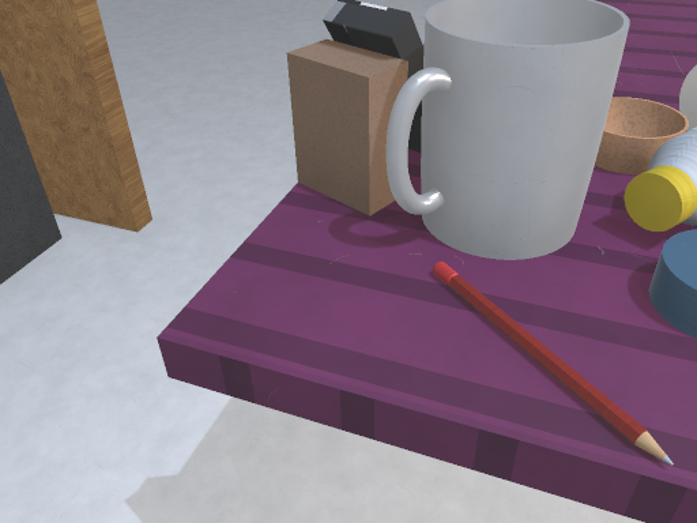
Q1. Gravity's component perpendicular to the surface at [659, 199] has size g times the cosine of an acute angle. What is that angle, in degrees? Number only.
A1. 90

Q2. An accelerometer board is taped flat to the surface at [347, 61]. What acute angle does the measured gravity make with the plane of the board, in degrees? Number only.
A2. 90

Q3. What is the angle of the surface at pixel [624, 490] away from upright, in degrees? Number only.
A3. 0

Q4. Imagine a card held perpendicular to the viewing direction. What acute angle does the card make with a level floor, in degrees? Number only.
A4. 53

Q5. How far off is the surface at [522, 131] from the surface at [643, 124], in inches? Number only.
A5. 7.2

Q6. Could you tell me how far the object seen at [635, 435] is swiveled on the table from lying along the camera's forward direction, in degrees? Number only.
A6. 29

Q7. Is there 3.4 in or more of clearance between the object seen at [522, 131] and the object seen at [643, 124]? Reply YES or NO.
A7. NO

